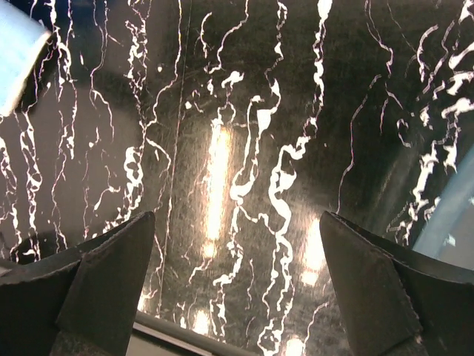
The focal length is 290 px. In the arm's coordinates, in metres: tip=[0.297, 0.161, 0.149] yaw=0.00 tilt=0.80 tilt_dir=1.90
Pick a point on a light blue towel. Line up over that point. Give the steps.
Light blue towel: at (24, 37)
Spot straight below the gripper: (284, 184)
Gap right in the image ≈ -0.289 m
Gap up in the image ≈ 0.159 m
Image right, in the arm's axes = (cos(yaw), sin(yaw)) = (cos(0.00), sin(0.00)) = (1.000, 0.000)
Image up, in the arm's axes = (-sin(yaw), cos(yaw)) = (0.000, 1.000)
Move = gap right * image right + gap up * image up = -0.289 * (1.000, 0.000) + 0.159 * (0.000, 1.000) = (-0.289, 0.159) m
Goal = tip + move = (0.297, 0.161) + (-0.289, 0.159) = (0.008, 0.320) m
Length of the move = sqrt((-0.289)^2 + 0.159^2) = 0.330 m
Lined up before the move (within 0.02 m)? 0.330 >= 0.02, so no
